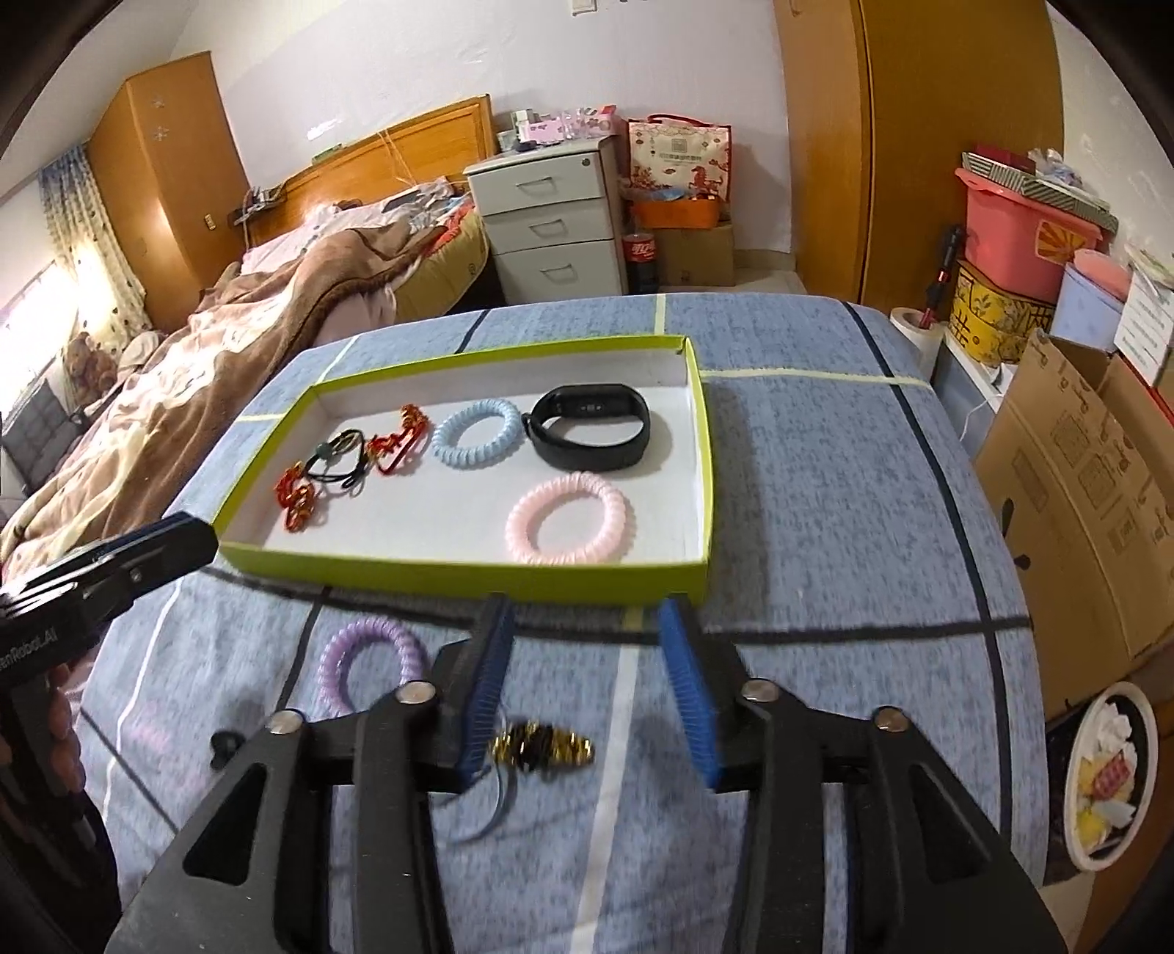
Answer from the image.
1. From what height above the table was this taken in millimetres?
It's 159 millimetres up.
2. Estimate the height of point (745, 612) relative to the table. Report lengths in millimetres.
Its height is 0 millimetres.
